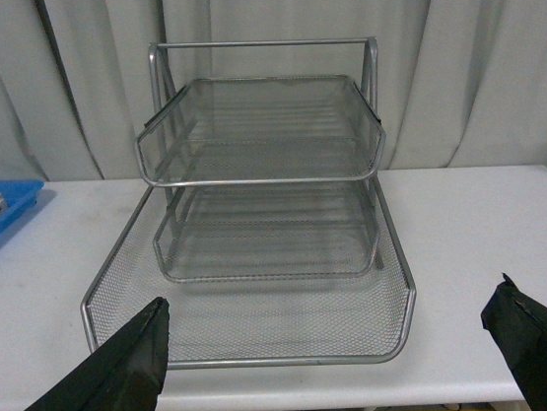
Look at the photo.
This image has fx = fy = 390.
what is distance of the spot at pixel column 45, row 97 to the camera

Depth: 0.672 m.

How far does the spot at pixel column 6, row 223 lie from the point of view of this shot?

Roughly 0.629 m.

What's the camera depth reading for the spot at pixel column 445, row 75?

It's about 0.654 m away.

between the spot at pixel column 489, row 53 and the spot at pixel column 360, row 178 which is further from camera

The spot at pixel column 489, row 53 is more distant.

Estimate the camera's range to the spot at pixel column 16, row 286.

I'd estimate 0.513 m.

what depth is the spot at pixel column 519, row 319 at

About 0.086 m from the camera.

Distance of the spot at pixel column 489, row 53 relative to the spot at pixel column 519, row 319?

It comes to 0.658 m.

